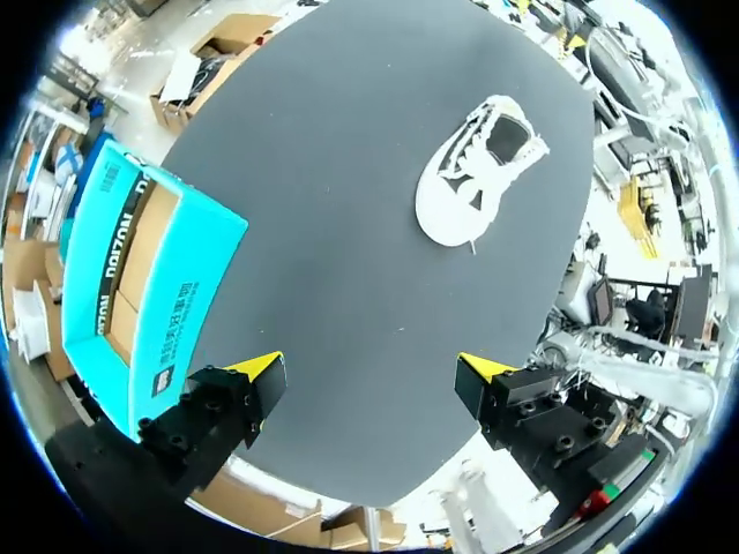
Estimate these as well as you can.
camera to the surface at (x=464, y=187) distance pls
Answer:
24.7 centimeters
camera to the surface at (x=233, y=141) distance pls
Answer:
28.0 centimeters
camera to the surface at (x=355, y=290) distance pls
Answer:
30.0 centimeters
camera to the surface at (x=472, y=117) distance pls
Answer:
25.9 centimeters
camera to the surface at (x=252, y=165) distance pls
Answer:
28.4 centimeters
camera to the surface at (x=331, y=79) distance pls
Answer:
28.8 centimeters
